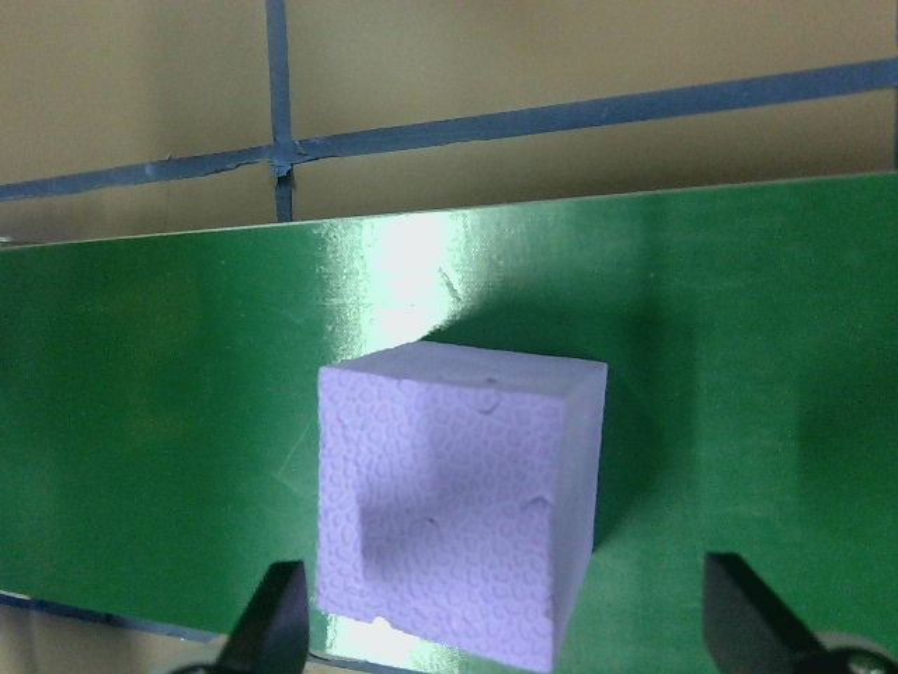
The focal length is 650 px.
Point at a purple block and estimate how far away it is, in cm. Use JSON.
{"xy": [459, 469], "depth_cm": 14.9}
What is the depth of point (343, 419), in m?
0.160
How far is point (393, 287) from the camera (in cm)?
20.6
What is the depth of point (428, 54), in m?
0.264
